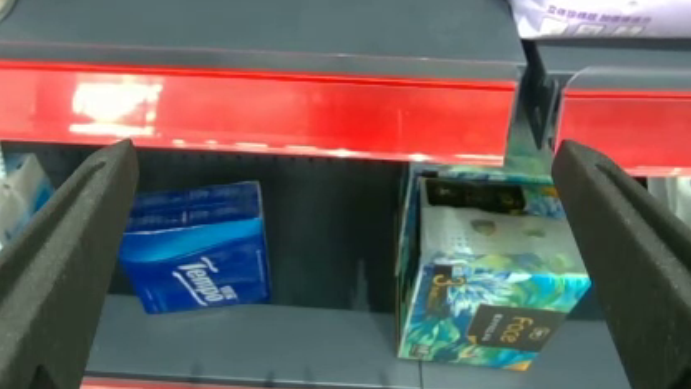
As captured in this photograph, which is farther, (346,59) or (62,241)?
(346,59)

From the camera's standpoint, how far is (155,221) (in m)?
0.53

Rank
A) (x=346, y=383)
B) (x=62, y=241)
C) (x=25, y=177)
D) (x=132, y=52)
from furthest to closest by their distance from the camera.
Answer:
(x=346, y=383)
(x=25, y=177)
(x=132, y=52)
(x=62, y=241)

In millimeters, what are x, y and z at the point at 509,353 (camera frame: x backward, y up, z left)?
(-572, -161, -165)

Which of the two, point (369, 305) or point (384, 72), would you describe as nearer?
point (384, 72)

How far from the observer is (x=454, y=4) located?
290 mm

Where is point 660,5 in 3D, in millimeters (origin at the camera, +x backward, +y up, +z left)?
(-249, 84, -139)

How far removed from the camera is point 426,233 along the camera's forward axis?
0.46 meters

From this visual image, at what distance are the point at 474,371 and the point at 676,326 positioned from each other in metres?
0.55

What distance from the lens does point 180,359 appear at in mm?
593

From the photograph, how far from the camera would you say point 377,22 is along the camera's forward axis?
278 mm

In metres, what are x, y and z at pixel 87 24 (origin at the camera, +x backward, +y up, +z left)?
(-0.266, 0.088, 0.133)

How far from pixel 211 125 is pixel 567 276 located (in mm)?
324

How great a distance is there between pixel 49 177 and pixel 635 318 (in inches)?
22.02

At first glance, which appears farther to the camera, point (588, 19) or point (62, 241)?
point (588, 19)

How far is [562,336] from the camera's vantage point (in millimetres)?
633

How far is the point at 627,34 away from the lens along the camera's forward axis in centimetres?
26.6

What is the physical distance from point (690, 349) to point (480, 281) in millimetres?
391

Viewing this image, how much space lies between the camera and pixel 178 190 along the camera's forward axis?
1.915ft

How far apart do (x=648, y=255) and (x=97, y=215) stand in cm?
9.6

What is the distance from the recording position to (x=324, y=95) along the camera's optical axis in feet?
0.84

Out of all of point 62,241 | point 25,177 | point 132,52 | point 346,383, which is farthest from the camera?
point 346,383

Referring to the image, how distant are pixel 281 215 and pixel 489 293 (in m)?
0.32
